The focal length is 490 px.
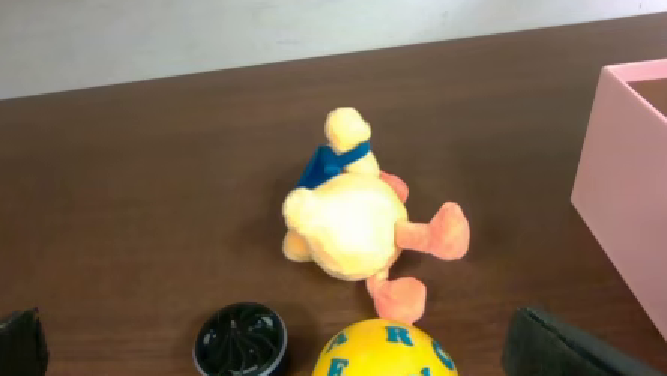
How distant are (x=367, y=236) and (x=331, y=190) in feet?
0.119

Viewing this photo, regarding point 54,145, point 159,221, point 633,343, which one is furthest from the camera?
point 54,145

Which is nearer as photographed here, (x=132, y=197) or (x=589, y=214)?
(x=589, y=214)

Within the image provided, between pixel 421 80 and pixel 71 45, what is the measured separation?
1.433 feet

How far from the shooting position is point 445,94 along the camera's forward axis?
1.657 ft

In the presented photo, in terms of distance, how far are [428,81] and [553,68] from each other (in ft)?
0.413

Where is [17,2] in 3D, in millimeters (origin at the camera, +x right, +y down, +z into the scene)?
(-389, -228, 546)

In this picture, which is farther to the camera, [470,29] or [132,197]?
[470,29]

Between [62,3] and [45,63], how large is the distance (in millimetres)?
90

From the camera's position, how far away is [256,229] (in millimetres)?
369

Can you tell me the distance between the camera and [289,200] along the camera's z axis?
29.8 centimetres

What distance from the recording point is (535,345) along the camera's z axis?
91mm

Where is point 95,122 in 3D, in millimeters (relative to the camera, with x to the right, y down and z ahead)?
(-276, -76, 534)

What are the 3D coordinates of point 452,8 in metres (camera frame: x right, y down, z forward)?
(0.140, -0.214, 0.586)

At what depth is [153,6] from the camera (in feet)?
1.839

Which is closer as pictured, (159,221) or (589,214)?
(589,214)

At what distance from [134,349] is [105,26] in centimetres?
44.1

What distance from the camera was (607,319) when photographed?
28.8cm

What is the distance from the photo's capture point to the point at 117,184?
0.433 metres

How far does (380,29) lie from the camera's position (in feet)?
1.955

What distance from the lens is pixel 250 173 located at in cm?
42.7

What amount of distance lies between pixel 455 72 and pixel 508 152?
0.508 ft

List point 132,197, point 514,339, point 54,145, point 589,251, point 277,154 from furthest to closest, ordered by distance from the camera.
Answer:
point 54,145 → point 277,154 → point 132,197 → point 589,251 → point 514,339
